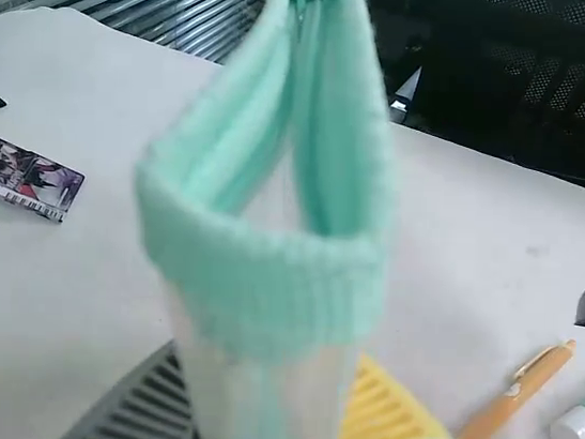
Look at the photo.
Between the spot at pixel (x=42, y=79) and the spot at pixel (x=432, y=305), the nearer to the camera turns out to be the spot at pixel (x=432, y=305).
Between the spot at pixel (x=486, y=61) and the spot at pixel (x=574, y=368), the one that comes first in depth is the spot at pixel (x=574, y=368).
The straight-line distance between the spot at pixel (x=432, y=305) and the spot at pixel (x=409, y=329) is 2.8 cm.
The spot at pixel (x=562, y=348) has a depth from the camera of 31.4 cm.
